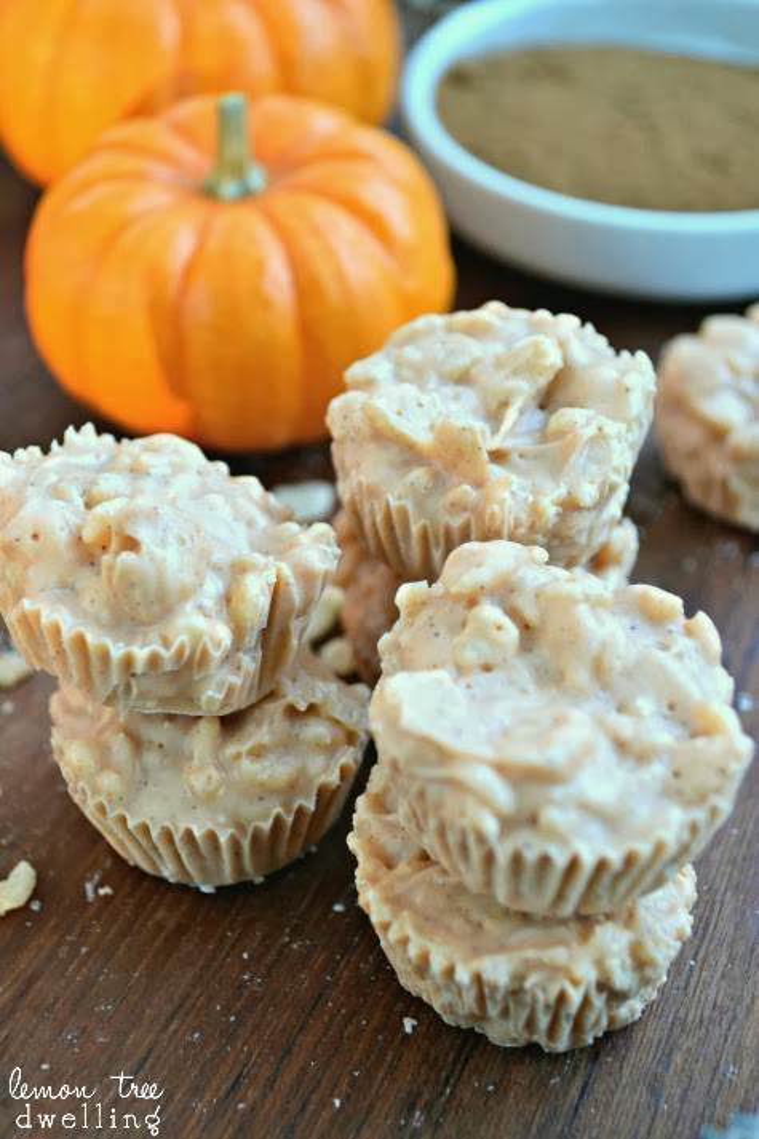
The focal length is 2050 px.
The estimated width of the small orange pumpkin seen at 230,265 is 7.8 centimetres.
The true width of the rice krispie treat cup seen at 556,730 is 5.0 centimetres.
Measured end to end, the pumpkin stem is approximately 1.9 centimetres.
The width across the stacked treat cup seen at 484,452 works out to 5.3 centimetres.
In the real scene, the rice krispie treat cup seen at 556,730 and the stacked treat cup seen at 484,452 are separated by 5.4 centimetres, point to point.
